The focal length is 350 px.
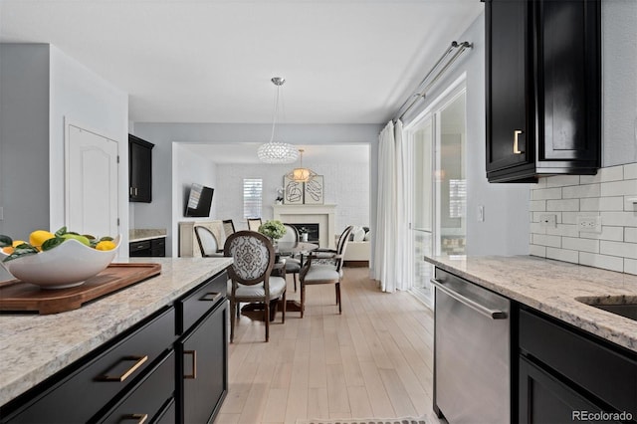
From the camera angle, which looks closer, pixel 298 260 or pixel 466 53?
pixel 466 53

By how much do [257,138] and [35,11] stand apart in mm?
3168

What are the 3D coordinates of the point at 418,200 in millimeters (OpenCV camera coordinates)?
(1350, -155, 4723)

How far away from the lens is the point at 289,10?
2.43 m

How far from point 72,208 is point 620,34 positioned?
405 centimetres

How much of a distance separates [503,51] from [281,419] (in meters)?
2.28

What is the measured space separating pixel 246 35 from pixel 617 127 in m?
2.47

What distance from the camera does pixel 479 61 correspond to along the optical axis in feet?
8.34

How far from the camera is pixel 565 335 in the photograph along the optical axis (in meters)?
0.93

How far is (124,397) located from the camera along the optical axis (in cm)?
95

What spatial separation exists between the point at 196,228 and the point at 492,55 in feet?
10.8

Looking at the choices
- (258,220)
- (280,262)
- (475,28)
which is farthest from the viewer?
(258,220)

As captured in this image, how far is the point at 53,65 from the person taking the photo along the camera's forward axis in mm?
3043

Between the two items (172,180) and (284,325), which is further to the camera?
(172,180)

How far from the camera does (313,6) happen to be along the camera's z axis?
7.82 feet

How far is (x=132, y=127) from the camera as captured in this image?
5.40 meters

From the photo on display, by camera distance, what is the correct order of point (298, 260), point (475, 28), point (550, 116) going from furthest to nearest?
point (298, 260) > point (475, 28) > point (550, 116)

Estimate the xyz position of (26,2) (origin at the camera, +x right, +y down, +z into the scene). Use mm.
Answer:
(-2011, -1442, 2408)

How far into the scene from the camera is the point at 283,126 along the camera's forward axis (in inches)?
215

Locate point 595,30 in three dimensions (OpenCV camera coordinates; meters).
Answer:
(1.24, -0.81, 1.56)

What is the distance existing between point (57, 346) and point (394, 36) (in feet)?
9.46

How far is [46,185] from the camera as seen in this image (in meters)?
3.02

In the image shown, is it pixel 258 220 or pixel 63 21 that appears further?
pixel 258 220
